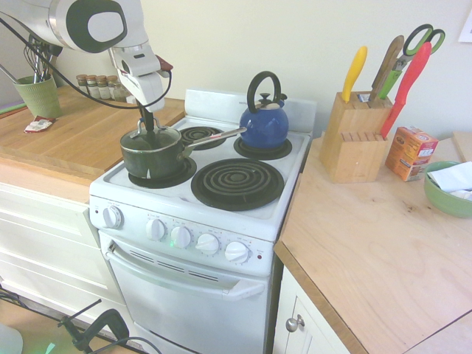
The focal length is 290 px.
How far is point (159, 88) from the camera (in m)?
0.594
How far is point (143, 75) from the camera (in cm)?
57.9
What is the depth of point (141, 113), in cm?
70.3
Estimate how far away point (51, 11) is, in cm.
47.1
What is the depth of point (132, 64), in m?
0.560
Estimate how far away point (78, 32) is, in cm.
47.1
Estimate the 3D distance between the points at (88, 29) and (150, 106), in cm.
17.3
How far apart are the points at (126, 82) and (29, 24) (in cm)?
20.7
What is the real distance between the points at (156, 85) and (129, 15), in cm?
13.2
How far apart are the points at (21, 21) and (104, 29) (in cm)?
15.5
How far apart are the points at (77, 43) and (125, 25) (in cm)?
9.2
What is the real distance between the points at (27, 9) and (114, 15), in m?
0.149
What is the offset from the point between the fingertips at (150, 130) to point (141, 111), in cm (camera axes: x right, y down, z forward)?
-1.1, -3.9, -4.1
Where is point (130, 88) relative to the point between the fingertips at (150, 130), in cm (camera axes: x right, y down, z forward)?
-2.3, -8.5, -7.9
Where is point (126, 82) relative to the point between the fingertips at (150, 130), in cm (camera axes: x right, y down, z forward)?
-3.8, -10.3, -6.5
